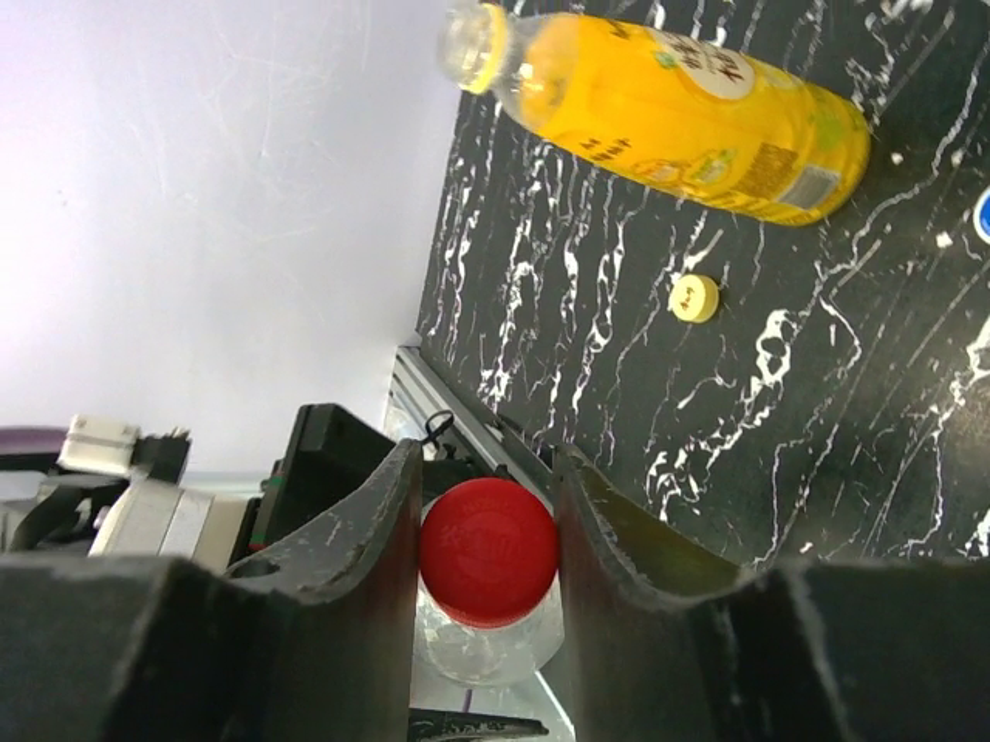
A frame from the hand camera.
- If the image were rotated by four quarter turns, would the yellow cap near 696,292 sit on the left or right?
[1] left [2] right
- [2]
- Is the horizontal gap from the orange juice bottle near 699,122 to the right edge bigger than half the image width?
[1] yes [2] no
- [2]
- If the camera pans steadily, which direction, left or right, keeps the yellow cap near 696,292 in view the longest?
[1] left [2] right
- [2]
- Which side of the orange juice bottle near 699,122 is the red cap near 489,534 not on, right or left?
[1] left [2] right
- [2]
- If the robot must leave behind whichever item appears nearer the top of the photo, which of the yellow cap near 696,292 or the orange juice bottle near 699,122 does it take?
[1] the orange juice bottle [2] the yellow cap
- [2]
